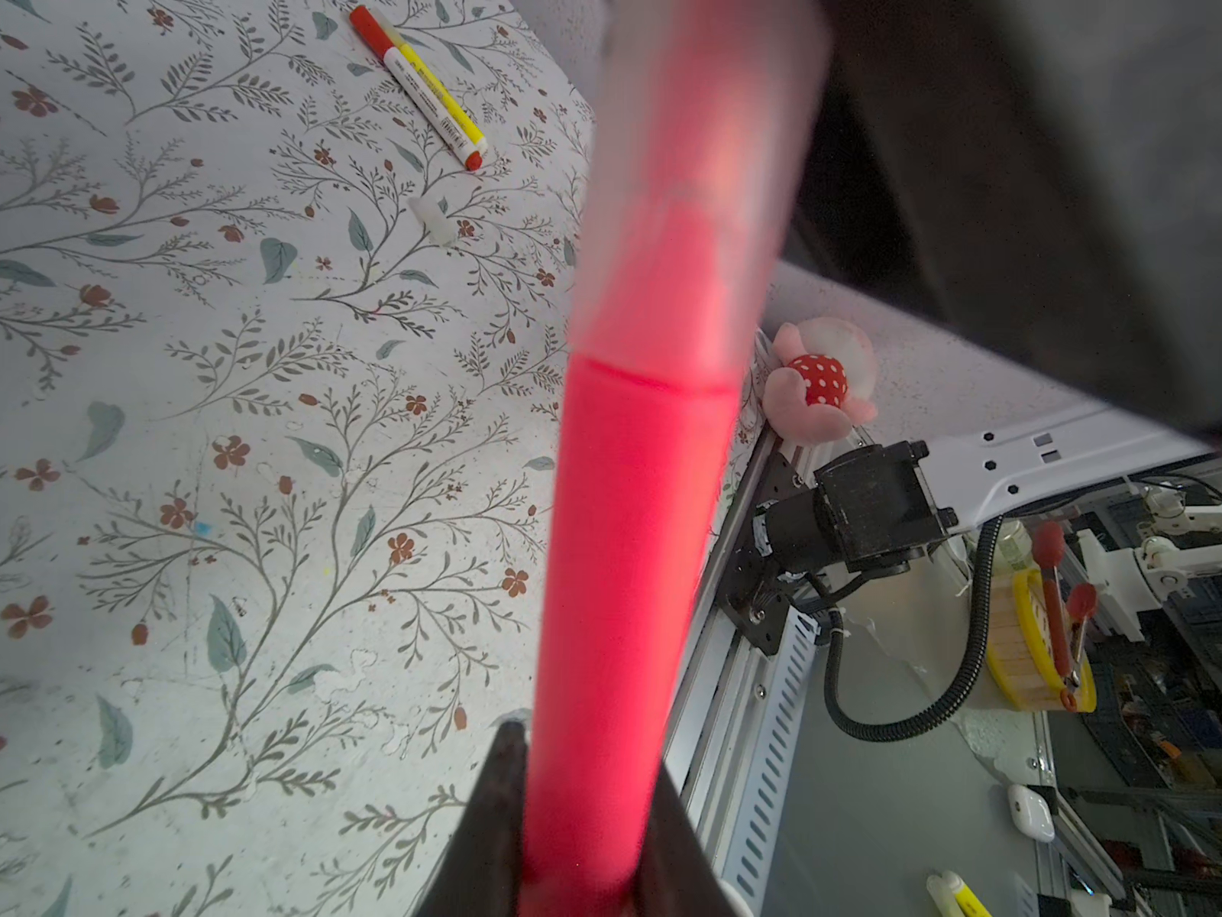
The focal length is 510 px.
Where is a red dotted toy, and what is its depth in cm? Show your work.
Location: (820, 371)
Opposite edges: (809, 355), (836, 405)
Apparent size = √((836 − 809)² + (405 − 355)²) = 57 px
True size ≈ 5.8 cm
Distance from the camera = focal length × true size ÷ apparent size = 510 × 5.8 ÷ 57 = 51.9 cm
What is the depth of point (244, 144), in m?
0.327
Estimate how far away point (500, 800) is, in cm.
7.2
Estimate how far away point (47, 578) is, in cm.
20.6
